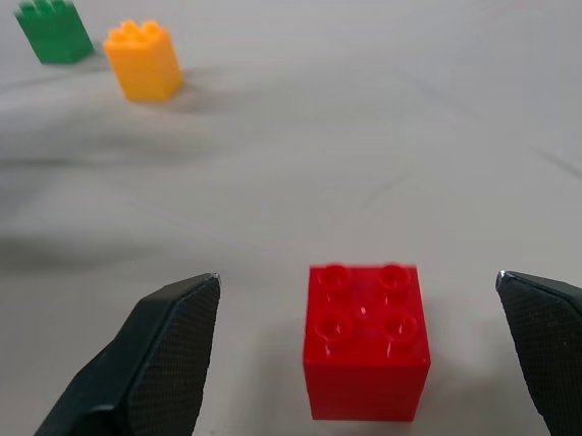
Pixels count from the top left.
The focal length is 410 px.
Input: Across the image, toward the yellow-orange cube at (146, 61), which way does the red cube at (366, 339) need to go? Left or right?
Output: left
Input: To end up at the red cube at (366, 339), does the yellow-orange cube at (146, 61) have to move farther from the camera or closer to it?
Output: closer
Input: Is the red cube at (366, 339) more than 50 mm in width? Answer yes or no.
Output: No
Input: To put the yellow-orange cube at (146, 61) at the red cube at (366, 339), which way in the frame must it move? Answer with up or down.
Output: down
